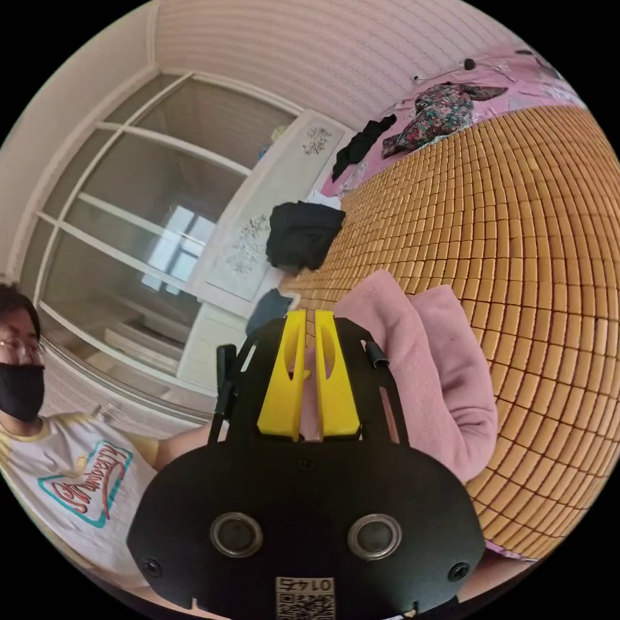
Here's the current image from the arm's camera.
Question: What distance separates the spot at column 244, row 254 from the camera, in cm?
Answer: I'd say 122.5 cm.

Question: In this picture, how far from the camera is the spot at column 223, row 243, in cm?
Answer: Maybe 117.6 cm.

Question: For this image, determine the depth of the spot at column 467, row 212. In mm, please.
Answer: 295 mm or so.

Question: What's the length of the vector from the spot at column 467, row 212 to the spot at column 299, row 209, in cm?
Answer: Looks like 73.4 cm.

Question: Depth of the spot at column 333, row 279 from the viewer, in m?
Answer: Around 0.680 m.

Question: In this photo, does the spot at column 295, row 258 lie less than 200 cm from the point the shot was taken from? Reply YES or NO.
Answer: YES.

